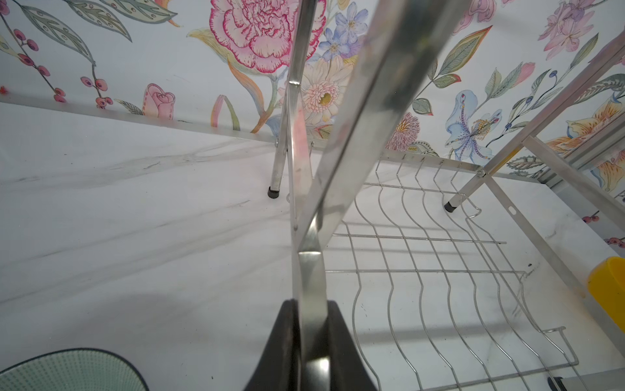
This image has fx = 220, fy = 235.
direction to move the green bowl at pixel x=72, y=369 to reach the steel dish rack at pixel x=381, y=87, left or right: right
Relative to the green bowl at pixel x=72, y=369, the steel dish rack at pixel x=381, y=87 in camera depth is closer.
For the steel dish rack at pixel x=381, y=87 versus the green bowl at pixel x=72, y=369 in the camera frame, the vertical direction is up.
